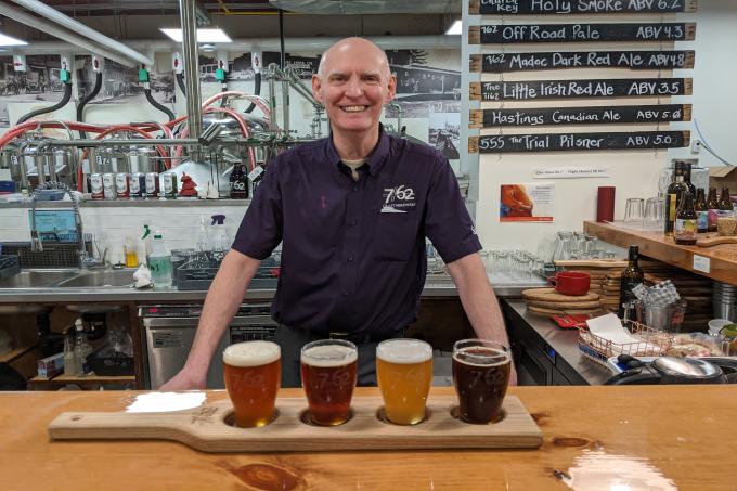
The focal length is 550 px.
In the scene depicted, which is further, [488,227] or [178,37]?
[178,37]

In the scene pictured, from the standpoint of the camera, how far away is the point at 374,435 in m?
0.81

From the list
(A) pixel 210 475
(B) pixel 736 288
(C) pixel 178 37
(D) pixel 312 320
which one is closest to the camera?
(A) pixel 210 475

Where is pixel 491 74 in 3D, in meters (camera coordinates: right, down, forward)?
(0.76, -1.06, 3.39)

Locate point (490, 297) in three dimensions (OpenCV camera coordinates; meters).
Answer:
(0.39, 0.17, 1.77)

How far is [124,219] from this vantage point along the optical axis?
381 centimetres

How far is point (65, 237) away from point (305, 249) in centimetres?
255

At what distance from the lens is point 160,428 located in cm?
84

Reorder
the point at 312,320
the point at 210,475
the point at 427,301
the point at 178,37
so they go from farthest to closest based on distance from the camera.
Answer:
the point at 178,37 → the point at 427,301 → the point at 312,320 → the point at 210,475

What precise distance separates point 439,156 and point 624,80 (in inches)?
77.1

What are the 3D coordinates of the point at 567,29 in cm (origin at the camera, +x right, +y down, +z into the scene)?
(120, -130, 331)

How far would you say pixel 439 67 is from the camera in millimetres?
8148

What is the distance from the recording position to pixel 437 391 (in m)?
1.01

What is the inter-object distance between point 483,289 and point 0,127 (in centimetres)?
975

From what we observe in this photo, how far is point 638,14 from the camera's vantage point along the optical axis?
3.34m

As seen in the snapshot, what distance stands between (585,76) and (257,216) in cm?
243

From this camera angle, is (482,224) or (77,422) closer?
(77,422)

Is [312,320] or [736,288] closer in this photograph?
[312,320]

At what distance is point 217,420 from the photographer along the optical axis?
87 centimetres

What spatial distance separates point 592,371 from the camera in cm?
204

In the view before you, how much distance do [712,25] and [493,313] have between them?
5540 mm

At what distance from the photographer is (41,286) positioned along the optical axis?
11.9 feet

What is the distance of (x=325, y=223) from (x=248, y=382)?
1.18m
